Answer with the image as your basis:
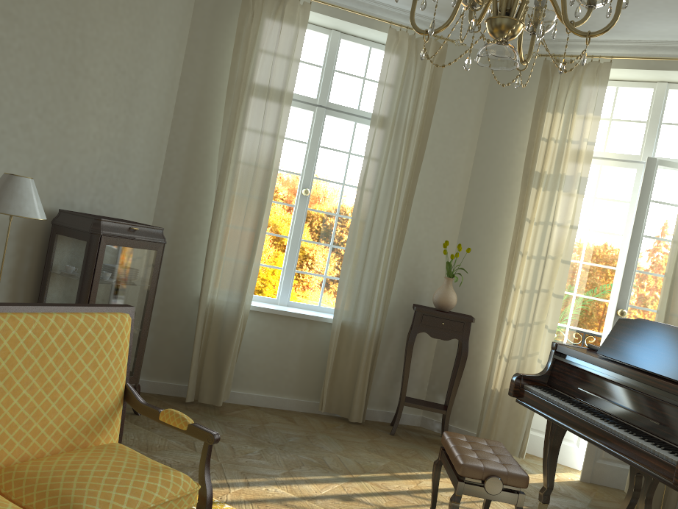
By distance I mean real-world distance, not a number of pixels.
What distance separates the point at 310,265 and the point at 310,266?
0.01m

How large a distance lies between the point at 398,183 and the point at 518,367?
6.11 ft

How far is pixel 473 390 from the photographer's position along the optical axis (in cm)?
584

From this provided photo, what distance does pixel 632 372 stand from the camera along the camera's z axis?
3657 mm

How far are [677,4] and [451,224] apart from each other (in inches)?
96.3

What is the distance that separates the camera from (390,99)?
18.3 ft

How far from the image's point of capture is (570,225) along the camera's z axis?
212 inches

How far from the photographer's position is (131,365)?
465 cm

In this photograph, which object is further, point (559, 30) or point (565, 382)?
point (559, 30)

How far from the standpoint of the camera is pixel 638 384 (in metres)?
3.66

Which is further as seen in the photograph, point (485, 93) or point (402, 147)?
point (485, 93)

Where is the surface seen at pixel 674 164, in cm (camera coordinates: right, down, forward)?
(270, -73, 527)

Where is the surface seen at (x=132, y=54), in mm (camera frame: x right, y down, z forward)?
(-1533, -1489, 4838)

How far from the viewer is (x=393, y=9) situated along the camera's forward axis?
5611 millimetres

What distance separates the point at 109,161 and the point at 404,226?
2479mm

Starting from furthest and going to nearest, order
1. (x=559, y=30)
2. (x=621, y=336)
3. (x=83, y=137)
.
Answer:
(x=559, y=30), (x=83, y=137), (x=621, y=336)

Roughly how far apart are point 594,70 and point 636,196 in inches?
44.3

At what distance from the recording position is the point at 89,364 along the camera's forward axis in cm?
257

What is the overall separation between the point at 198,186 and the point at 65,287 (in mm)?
1487

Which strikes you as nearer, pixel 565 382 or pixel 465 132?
pixel 565 382

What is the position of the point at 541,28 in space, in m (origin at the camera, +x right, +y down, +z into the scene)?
(0.53, -0.59, 1.72)

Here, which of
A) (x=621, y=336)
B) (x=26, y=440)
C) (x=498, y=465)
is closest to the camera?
(x=26, y=440)

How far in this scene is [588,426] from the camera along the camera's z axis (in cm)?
360
